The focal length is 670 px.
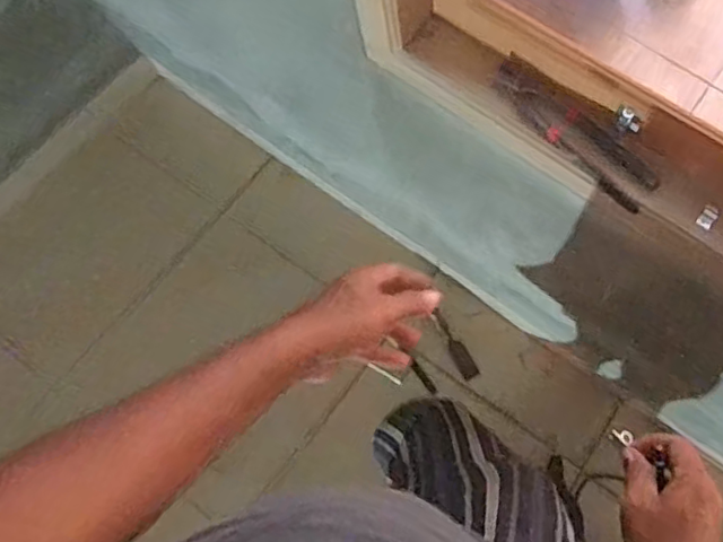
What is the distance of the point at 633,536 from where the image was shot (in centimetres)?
51.9

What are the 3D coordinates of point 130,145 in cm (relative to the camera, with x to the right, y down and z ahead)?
(-52.9, -30.9, 169.9)

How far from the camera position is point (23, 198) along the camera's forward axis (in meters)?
1.683

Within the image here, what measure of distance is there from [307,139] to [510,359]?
66.1 centimetres

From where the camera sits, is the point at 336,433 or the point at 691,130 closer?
the point at 691,130

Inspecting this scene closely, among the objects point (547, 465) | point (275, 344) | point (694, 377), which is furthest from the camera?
point (547, 465)

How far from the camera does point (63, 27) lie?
1.615 meters

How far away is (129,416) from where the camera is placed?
490 mm

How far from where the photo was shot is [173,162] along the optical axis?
5.565 feet

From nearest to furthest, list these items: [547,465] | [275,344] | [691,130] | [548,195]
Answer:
[275,344], [691,130], [548,195], [547,465]

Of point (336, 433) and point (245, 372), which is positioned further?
point (336, 433)

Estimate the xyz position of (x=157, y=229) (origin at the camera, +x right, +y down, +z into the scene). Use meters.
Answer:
(-0.460, -0.108, 1.698)

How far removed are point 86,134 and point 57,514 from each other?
1.411m

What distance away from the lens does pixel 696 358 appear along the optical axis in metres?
0.969

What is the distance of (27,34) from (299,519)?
4.810ft

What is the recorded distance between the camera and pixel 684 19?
5.773ft

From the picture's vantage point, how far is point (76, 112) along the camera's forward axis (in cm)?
170.1

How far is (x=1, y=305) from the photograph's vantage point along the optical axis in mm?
1702

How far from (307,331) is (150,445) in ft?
0.437

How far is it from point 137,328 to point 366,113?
832 mm

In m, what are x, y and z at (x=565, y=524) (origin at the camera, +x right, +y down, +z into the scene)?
(0.213, 0.257, 0.696)

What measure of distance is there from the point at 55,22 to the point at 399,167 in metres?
0.923

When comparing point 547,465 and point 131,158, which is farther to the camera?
point 131,158
